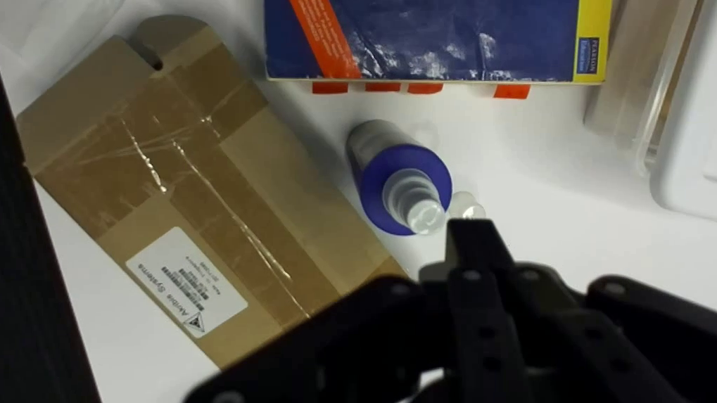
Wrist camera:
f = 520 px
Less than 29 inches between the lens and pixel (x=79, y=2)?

Yes.

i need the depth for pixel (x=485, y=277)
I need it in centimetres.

About 12.6 centimetres.

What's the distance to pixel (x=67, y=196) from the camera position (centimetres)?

That's 34.9 centimetres.

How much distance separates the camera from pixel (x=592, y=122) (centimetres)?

Roughly 40.3 centimetres from the viewpoint.

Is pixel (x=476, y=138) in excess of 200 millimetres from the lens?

Yes.

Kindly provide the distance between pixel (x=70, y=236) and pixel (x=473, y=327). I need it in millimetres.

Around 397 millimetres.

